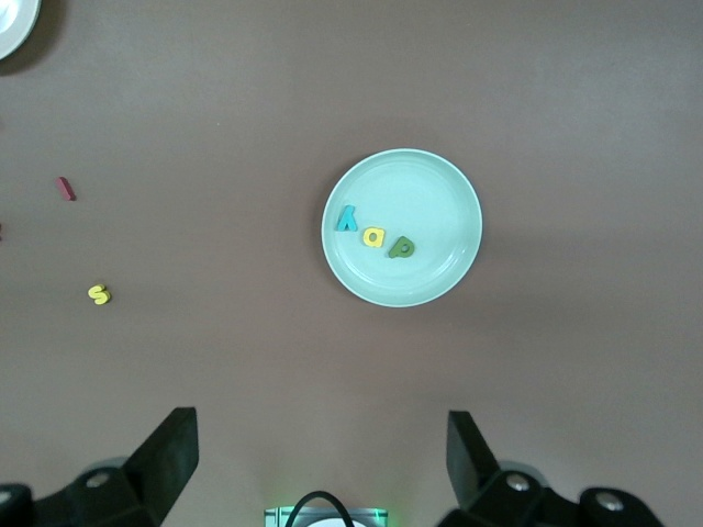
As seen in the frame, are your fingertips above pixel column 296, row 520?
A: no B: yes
B
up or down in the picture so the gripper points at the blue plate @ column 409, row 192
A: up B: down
A
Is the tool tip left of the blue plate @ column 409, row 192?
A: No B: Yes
B
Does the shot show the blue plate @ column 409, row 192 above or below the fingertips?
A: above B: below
A
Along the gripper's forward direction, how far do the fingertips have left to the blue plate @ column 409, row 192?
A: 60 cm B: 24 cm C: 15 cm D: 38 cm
D
